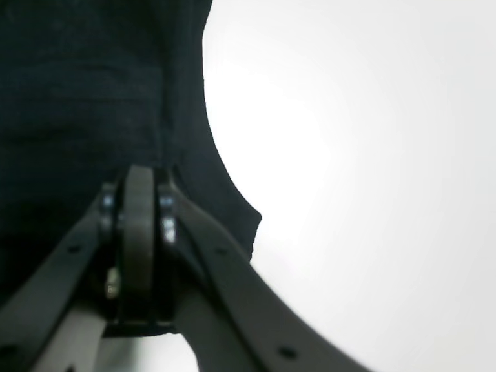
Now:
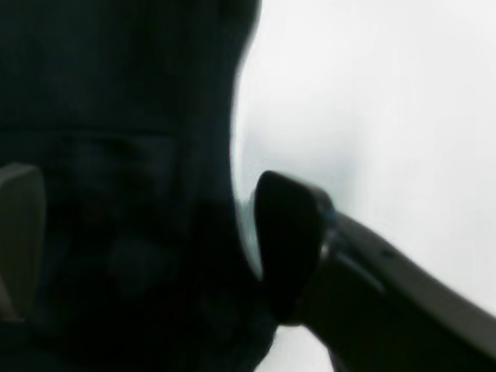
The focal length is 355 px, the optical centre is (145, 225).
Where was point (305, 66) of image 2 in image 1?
[247, 35]
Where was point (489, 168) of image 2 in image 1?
[375, 110]
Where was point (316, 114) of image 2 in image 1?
[259, 68]
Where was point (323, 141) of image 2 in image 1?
[266, 88]
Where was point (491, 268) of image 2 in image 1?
[392, 183]
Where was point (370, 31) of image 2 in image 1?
[286, 16]
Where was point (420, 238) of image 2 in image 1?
[342, 161]
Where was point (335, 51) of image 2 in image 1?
[266, 27]
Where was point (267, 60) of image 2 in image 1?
[220, 28]
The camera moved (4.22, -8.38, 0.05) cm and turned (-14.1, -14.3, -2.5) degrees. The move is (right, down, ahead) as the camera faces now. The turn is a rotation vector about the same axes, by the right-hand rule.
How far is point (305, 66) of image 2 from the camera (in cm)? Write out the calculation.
In image 1: (247, 35)
Lens distortion: small
Corrected for the turn = (247, 35) rotated by (14.1, 14.3, 2.5) degrees = (402, -127)
Parallax in y = -127 - 66 = -193 px
Pixels from centre = -127 - 225 = -352 px
Depth = (focal length * move down - pixels from centre * move ahead) / parallax = (355 * (-8.38) - (-352) * 0.05) / (-193) = (-2974.9 - (-17.6)) / (-193) = -2957.3 / (-193) = 15.3 cm
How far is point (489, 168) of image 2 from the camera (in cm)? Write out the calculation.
In image 1: (375, 110)
Lens distortion: too large to triangulate
Depth: about 15.1 cm
